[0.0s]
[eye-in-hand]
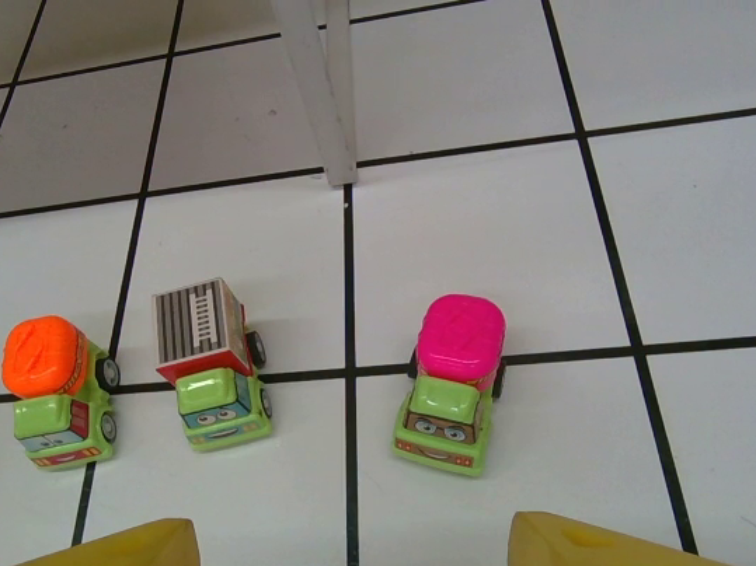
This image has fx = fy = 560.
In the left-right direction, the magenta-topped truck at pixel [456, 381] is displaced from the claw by 33 mm to the right.
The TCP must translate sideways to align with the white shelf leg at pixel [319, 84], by 10 mm to the left.
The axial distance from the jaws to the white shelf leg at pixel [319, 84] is 146 mm.
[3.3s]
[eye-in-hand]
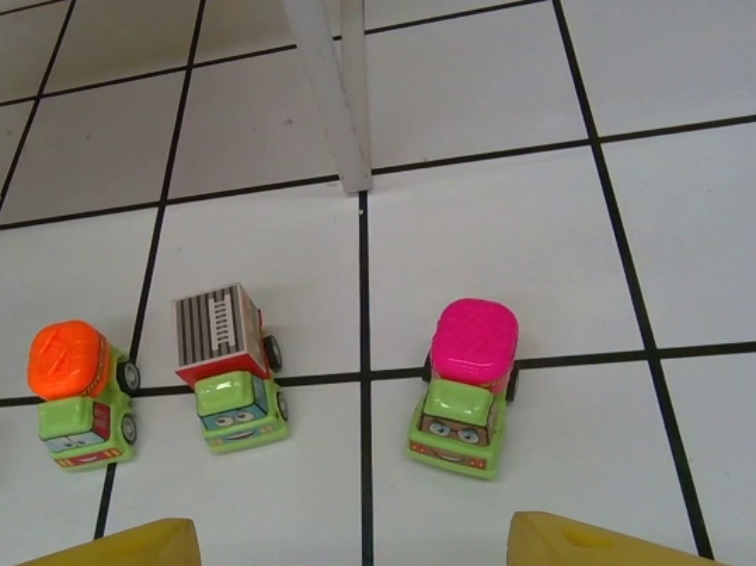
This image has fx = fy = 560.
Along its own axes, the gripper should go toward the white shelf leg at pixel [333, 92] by 5 mm to the left and 65 mm up.
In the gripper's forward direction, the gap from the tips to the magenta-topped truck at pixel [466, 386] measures 75 mm.
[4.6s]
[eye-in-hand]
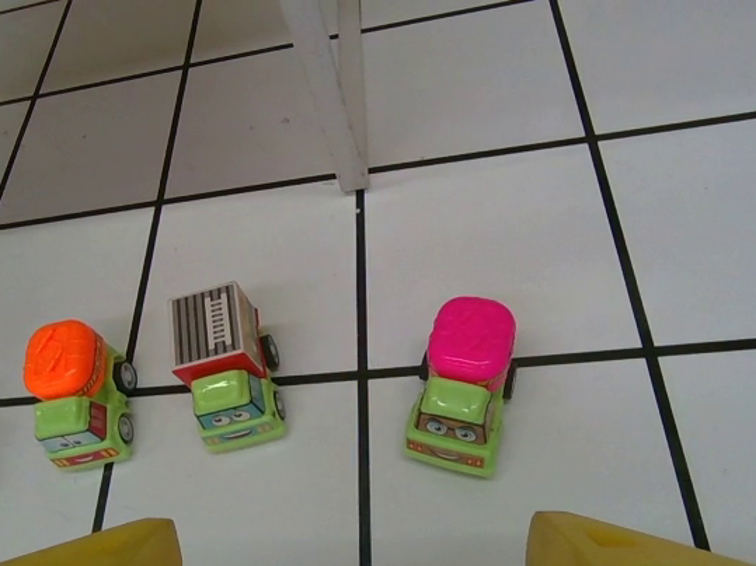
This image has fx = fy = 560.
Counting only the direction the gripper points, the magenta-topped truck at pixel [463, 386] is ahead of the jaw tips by 74 mm.
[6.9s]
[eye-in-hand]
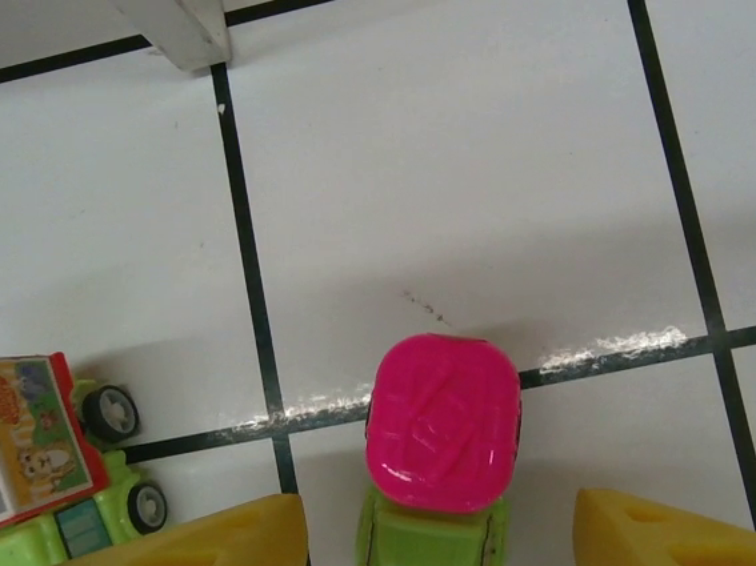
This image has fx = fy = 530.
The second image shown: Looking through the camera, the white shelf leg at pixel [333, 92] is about 197 mm away.
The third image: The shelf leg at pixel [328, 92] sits 162 mm from the gripper's fingertips.
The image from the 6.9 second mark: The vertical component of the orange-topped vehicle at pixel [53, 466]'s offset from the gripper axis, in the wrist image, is 5 mm up.
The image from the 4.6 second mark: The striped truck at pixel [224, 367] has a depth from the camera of 186 mm.
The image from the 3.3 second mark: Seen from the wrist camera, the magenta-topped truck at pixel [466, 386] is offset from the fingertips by 36 mm to the right.
